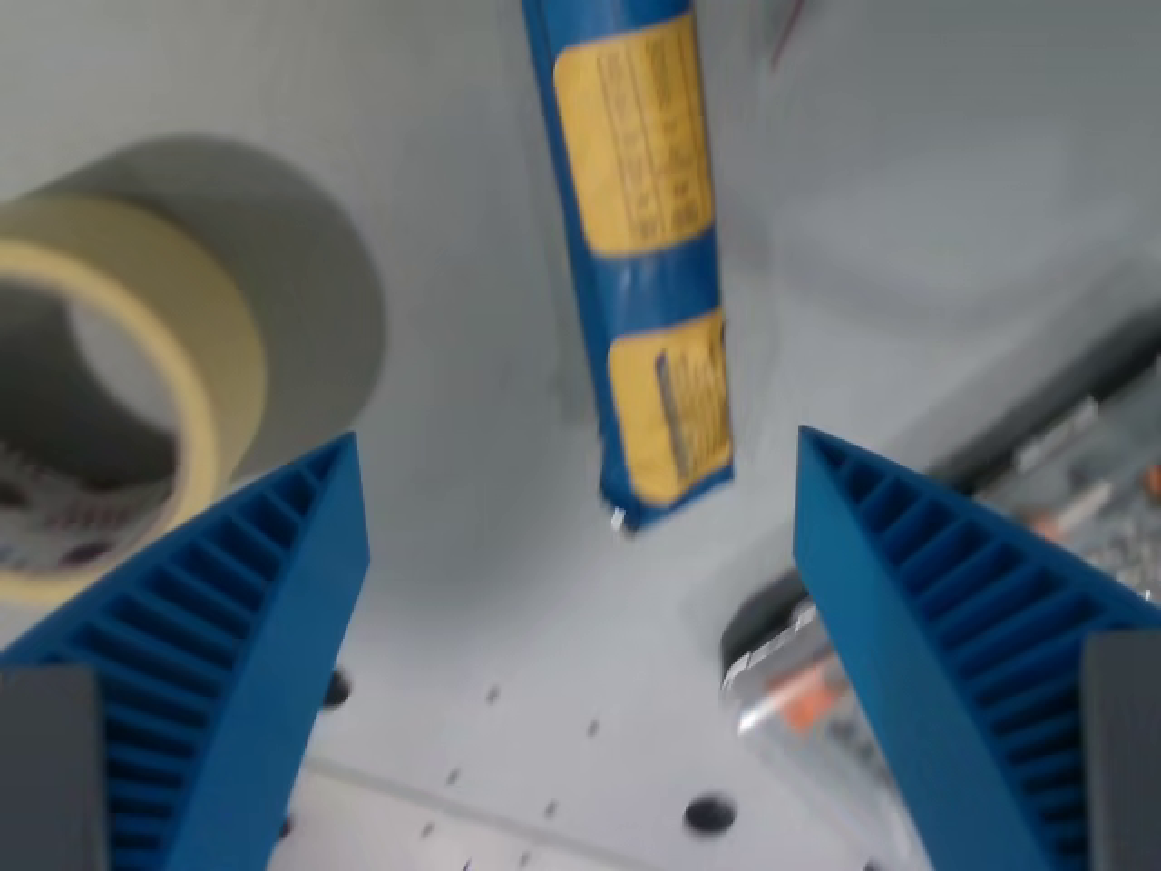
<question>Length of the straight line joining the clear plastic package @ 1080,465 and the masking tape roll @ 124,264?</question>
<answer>Roughly 10.2 in.</answer>
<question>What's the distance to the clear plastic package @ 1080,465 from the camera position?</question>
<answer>Roughly 12.3 in.</answer>
